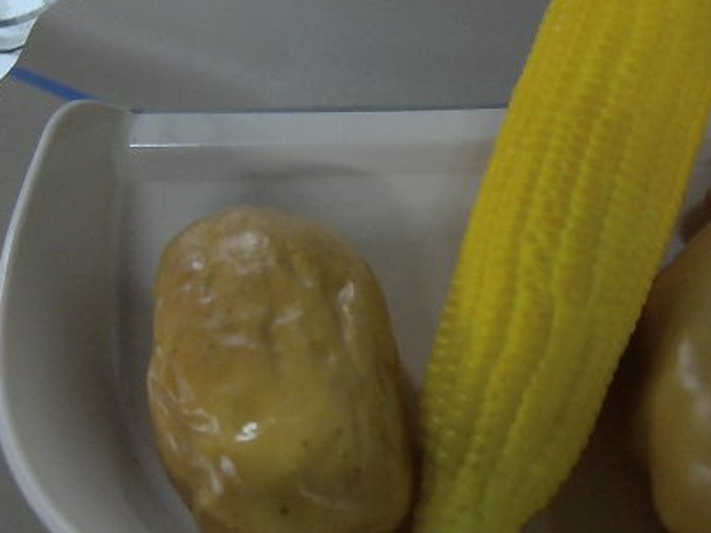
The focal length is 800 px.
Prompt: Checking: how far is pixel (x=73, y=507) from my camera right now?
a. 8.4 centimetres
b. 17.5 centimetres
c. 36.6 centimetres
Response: b

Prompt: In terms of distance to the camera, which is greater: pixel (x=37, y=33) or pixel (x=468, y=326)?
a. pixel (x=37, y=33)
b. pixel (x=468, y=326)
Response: a

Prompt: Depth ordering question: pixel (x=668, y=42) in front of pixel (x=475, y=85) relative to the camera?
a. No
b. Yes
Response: b

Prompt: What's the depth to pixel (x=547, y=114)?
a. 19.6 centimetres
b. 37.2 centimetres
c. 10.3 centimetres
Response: a

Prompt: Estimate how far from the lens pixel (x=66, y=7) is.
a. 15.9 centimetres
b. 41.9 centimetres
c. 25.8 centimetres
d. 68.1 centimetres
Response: d

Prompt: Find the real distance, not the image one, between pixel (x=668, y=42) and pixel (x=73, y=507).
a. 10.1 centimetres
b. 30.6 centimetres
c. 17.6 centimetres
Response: c

